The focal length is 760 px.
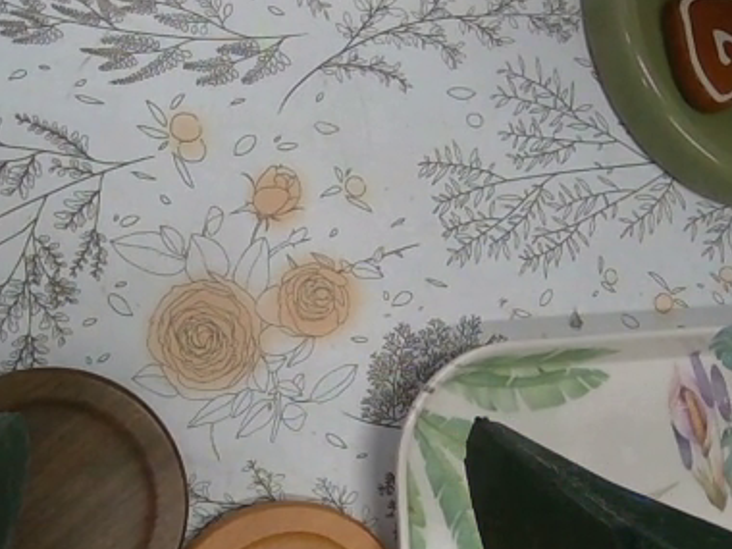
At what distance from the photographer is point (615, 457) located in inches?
11.84

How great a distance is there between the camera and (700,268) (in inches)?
12.99

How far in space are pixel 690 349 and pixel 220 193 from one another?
0.19 metres

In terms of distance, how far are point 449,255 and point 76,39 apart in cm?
15.2

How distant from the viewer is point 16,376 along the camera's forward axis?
0.22 m

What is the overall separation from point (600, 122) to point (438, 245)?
8.7 centimetres

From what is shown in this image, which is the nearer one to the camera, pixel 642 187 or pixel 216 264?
pixel 216 264

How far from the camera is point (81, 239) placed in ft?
0.79

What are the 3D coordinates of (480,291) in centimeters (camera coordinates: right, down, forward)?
(4.2, 0.7, 29.3)

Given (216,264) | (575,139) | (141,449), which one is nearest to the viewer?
(141,449)

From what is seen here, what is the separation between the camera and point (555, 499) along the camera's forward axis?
11.0cm

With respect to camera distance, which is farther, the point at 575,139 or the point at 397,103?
the point at 575,139

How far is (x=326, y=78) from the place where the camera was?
0.916 feet

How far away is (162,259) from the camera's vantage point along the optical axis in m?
0.25

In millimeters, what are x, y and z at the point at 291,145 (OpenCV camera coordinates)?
(-27, -45, 272)

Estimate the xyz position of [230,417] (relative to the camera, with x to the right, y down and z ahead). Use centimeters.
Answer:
(-4.6, 4.9, 25.3)

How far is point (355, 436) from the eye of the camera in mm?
269

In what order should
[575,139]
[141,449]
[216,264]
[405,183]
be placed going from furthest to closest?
[575,139]
[405,183]
[216,264]
[141,449]

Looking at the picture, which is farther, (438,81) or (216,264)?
(438,81)

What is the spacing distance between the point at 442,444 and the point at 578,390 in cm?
6.0

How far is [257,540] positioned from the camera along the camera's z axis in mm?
246

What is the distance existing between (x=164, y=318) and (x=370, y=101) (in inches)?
4.31

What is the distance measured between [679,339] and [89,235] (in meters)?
0.22
